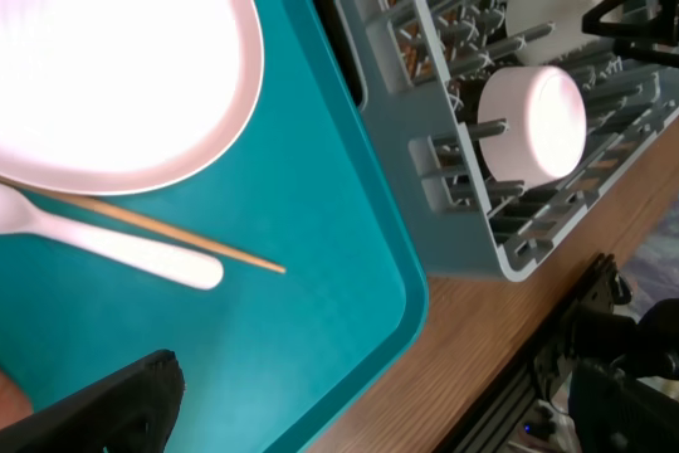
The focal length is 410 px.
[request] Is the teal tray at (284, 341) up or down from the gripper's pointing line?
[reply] down
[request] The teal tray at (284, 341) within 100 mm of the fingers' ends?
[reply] nope
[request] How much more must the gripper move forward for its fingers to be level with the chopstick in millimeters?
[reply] 140 mm
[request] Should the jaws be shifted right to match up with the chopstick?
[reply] nope
